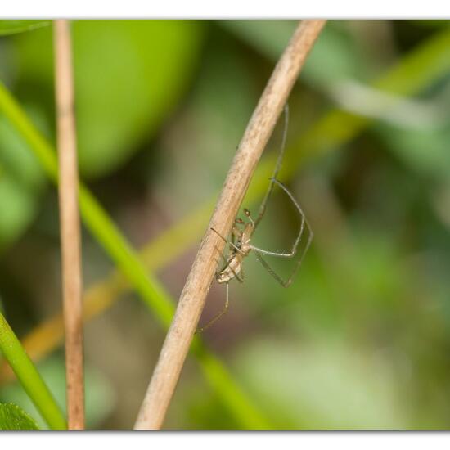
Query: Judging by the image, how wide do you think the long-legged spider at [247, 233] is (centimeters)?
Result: About 1.1cm, judging by the image.
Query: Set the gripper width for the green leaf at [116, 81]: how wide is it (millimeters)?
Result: I'd put it at 24mm.
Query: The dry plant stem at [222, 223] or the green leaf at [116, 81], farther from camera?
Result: The green leaf is the farther one.
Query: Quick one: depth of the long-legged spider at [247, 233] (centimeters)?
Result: 12.6cm.
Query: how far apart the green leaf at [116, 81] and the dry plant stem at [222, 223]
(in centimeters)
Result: It comes to 4.6cm.
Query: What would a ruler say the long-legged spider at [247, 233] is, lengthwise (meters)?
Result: It comes to about 0.028m.
